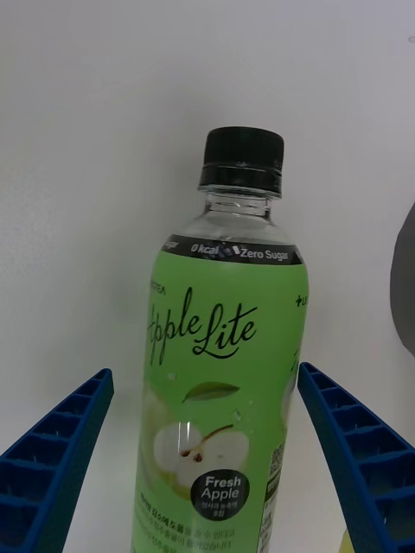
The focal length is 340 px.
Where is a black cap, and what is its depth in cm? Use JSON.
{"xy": [242, 159], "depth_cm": 11.9}
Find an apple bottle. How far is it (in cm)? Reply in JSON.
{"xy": [220, 381], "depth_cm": 11.4}
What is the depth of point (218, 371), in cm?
11.3
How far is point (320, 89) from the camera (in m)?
0.174
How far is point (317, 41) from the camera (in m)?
0.168
